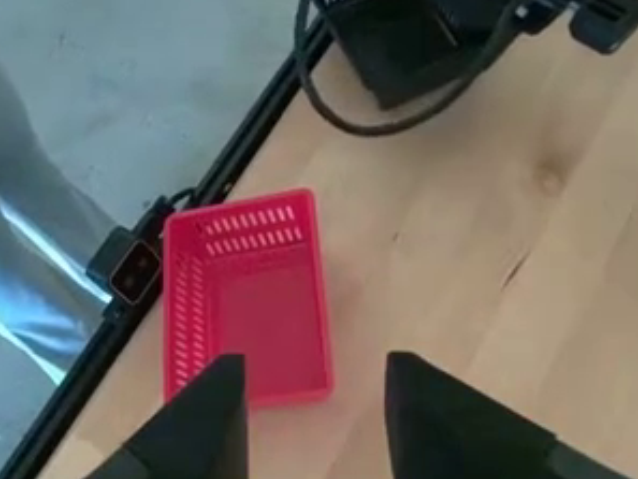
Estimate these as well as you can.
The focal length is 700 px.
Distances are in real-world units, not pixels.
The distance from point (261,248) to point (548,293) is 0.206 meters.
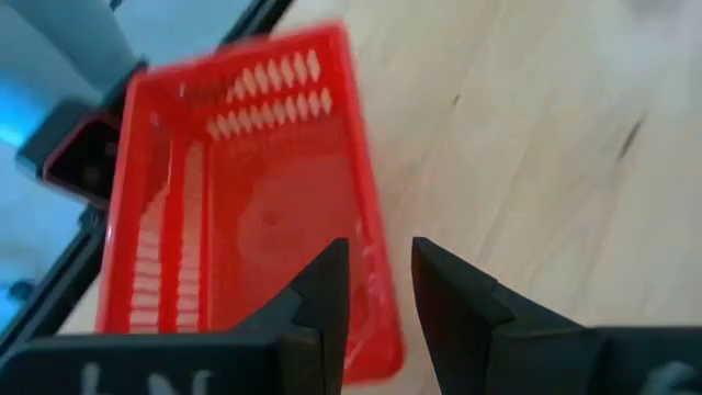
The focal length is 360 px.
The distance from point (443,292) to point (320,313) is 0.035 meters.
